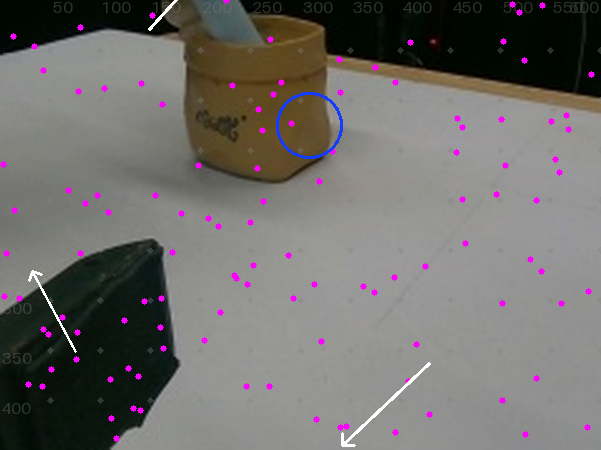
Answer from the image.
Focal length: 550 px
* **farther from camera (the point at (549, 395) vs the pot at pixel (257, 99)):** pot at pixel (257, 99)
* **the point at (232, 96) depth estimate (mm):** 296
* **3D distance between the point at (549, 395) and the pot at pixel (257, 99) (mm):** 203
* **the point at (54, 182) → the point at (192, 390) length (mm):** 196
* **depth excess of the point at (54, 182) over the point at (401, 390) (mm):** 158
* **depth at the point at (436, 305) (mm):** 215
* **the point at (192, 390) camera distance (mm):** 191
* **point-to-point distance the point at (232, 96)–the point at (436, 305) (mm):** 156
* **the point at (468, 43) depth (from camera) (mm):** 1802
